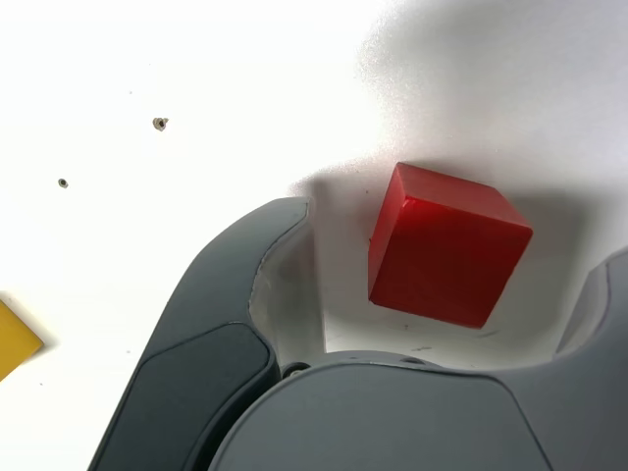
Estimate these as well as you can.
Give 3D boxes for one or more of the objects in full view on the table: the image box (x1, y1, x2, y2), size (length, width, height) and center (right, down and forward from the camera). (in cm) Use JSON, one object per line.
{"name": "red cube", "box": [368, 163, 533, 328], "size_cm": [4.1, 4.0, 4.1], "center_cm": [4.3, 0.0, 13.8]}

